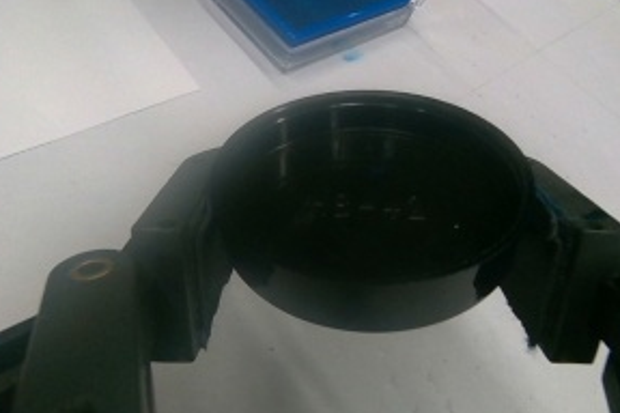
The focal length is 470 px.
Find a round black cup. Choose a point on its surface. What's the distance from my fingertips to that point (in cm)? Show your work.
Where the fingertips would meet: at (356, 205), depth ≈ 11.2 cm
Round black cup: at (373, 183), depth ≈ 8.6 cm
Forward = object depth - fingertip depth = 8.6 - 11.2 = -2.6 cm
Right of the fingertips ≈ 0.1 cm
Down from the fingertips ≈ -0.6 cm
Distance = sqrt(forward^2 + right^2 + down^2) = sqrt((-2.6)^2 + 0.1^2 + (-0.6)^2) = 2.7 cm
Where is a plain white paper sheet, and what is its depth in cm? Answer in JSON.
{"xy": [18, 54], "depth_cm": 16.6}
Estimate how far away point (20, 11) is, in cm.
17.7
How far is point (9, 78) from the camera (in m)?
0.159
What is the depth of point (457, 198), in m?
0.083
